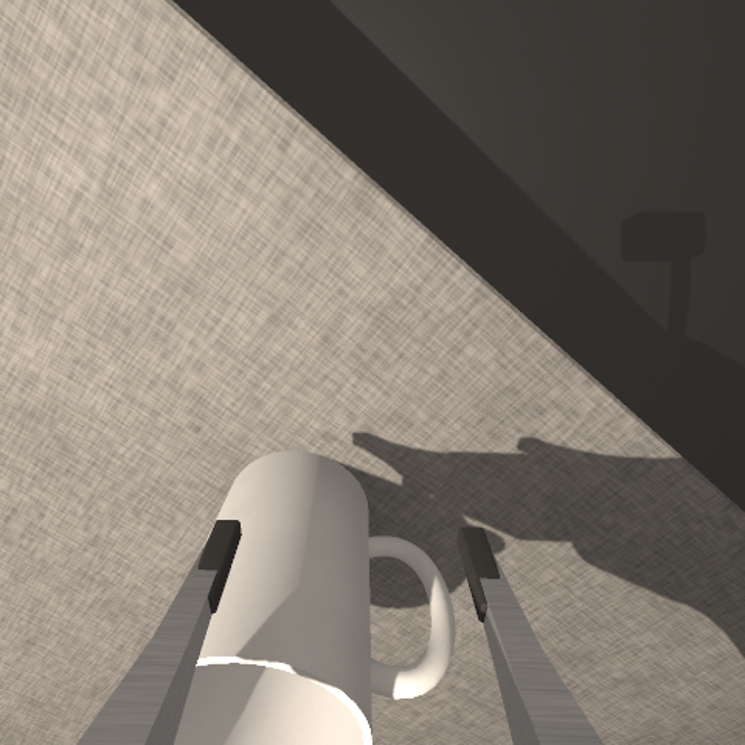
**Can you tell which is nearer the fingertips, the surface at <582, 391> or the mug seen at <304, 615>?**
the mug seen at <304, 615>

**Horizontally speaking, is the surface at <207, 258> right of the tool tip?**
no

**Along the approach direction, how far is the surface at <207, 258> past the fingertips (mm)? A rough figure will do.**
89 millimeters

